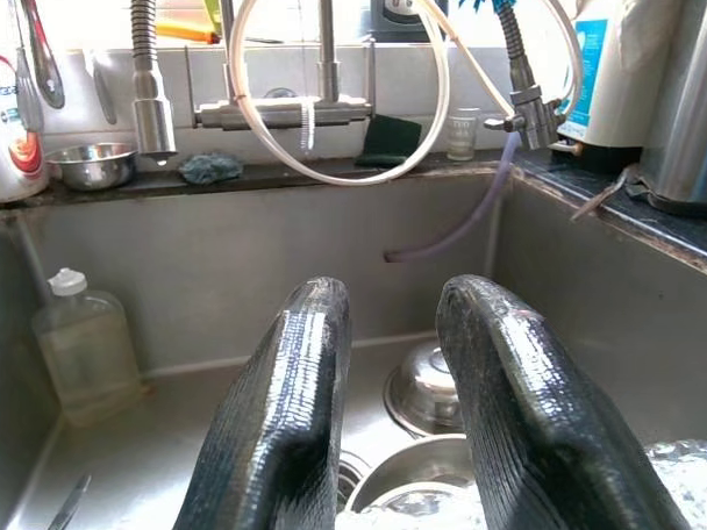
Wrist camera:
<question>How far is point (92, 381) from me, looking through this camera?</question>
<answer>It's 19.0 inches away.</answer>
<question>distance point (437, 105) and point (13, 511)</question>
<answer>I get 22.9 inches.</answer>
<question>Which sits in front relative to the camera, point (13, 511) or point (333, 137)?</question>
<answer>Point (13, 511), it seems.</answer>
